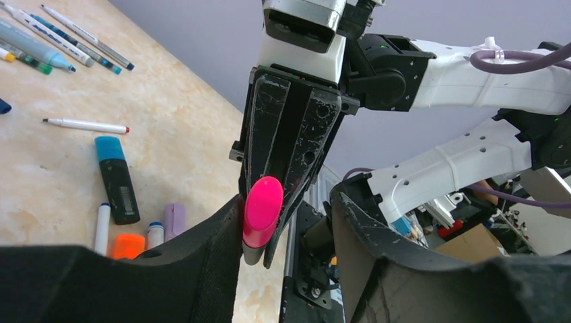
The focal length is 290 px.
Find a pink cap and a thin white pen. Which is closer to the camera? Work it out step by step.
Pink cap: pixel (264, 200), depth ~ 12.8 cm
Thin white pen: pixel (74, 124), depth ~ 32.0 cm
Depths: 12.8 < 32.0
Closer to the camera: pink cap
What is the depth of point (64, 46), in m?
0.378
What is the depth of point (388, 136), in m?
0.726
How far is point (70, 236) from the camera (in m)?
0.254
